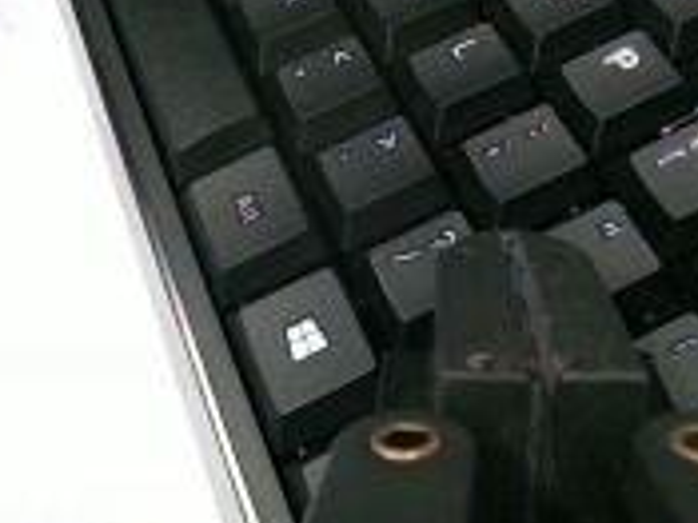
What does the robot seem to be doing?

Apparently pressing keys on a keyboard.

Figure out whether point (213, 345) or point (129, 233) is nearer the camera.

point (213, 345)

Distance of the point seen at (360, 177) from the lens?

12.7 centimetres

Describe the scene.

A dark keyboard with light markings fills most of the view, tilted at an angle, with a plain white surface to its left. Dark gripper fingers, closed together, reach in from the bottom and cover some of the keys. A key with a Windows logo is visible just to the left of the fingers.

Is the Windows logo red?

No, the logo is white.

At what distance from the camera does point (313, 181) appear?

13.3 centimetres

